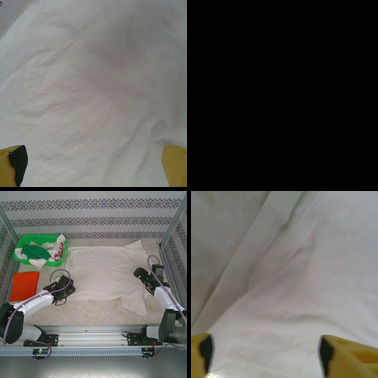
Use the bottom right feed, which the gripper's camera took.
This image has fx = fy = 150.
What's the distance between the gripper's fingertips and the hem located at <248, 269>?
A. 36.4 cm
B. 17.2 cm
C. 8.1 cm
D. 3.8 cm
C.
